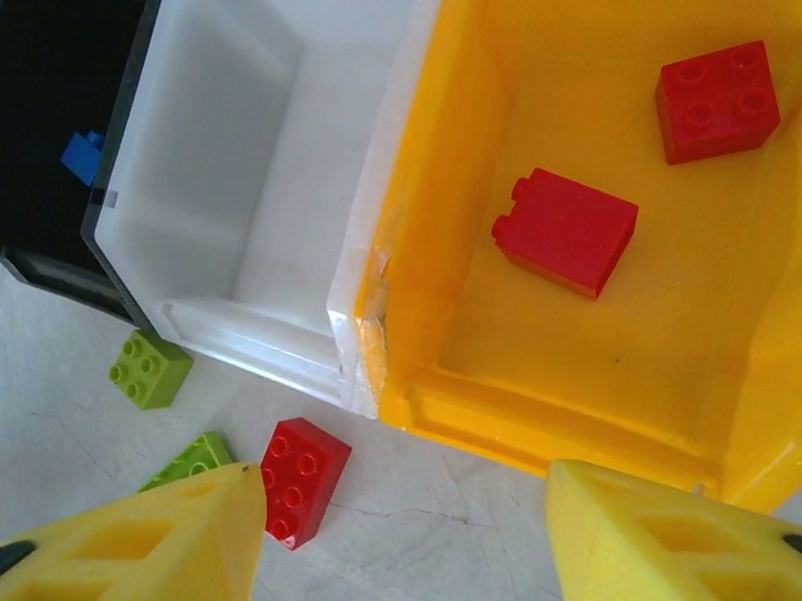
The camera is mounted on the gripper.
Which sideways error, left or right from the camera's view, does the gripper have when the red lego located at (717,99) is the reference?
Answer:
Left
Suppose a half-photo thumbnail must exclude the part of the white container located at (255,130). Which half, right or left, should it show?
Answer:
Right
